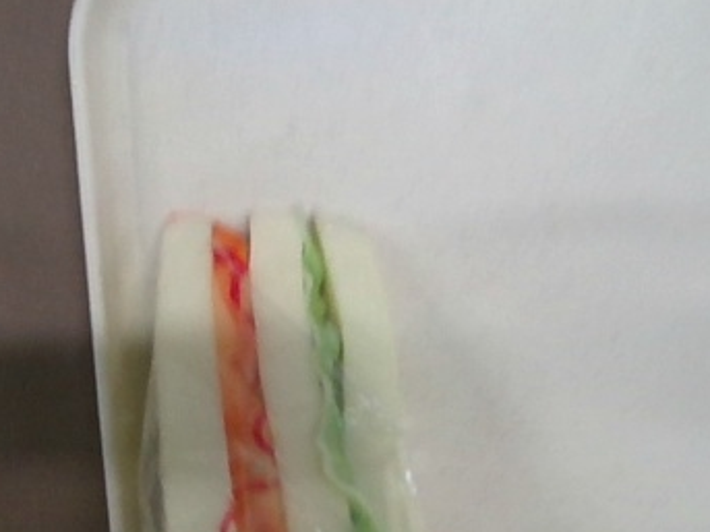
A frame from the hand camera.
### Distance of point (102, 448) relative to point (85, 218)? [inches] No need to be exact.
2

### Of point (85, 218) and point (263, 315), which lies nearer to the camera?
point (263, 315)

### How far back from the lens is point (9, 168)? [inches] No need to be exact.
8

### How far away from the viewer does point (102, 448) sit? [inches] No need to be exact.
8

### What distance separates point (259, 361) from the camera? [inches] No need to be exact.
6

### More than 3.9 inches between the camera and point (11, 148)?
yes

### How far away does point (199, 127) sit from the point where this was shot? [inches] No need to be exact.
8

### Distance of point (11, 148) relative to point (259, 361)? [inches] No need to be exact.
4

